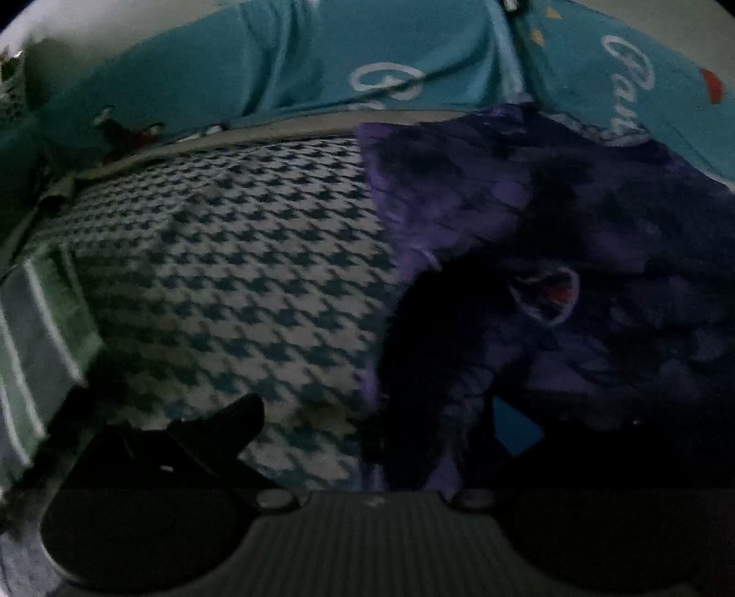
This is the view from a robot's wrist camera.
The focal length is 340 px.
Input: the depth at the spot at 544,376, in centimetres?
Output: roughly 14.8 centimetres
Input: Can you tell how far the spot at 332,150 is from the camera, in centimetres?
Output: roughly 28.4 centimetres
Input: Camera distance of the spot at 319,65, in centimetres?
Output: roughly 28.8 centimetres
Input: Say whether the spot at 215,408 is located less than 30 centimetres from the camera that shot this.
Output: yes
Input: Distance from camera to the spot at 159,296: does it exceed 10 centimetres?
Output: yes
